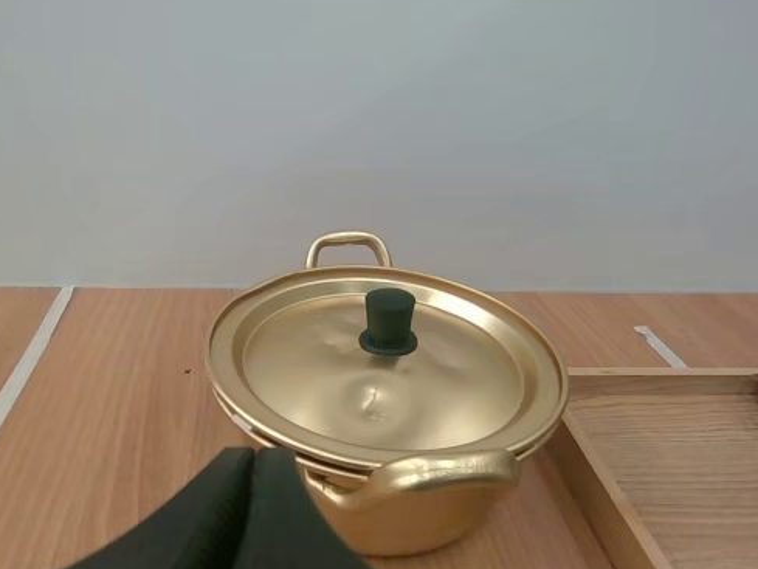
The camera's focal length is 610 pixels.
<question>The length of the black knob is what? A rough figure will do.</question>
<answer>The span of the black knob along its longest direction is 31 mm.</answer>
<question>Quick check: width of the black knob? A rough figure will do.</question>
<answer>Side to side, the width of the black knob is about 20 mm.</answer>
